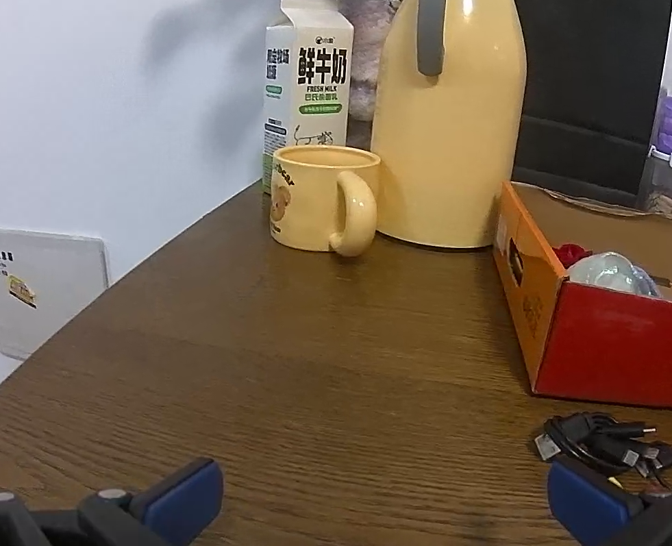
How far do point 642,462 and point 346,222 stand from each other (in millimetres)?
268

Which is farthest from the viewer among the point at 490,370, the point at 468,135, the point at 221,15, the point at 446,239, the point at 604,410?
the point at 221,15

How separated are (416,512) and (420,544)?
17 millimetres

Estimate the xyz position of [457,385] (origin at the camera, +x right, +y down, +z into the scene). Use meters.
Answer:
(0.068, 0.063, 0.276)

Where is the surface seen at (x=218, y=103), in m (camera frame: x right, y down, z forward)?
(-0.179, -0.258, 0.729)

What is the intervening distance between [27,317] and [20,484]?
96.8 centimetres

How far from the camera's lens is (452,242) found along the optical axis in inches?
18.01

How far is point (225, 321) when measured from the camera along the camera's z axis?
1.079 ft

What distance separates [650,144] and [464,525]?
1.692 feet

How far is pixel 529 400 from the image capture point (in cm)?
26.4

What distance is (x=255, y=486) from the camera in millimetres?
204

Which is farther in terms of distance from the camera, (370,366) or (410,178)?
(410,178)

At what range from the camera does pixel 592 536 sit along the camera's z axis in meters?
0.097

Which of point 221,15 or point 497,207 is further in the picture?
point 221,15

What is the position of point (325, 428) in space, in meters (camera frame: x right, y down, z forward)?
(-0.006, 0.075, 0.240)

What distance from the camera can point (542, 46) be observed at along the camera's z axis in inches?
19.86

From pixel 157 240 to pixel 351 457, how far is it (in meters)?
0.710

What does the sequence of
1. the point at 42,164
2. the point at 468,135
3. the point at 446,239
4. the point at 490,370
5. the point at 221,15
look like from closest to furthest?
the point at 490,370 → the point at 468,135 → the point at 446,239 → the point at 221,15 → the point at 42,164

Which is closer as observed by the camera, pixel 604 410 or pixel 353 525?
pixel 353 525

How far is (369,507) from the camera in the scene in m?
0.195

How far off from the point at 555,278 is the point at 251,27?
0.610m

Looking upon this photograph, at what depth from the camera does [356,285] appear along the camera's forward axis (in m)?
0.387

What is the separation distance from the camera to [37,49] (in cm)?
75.9
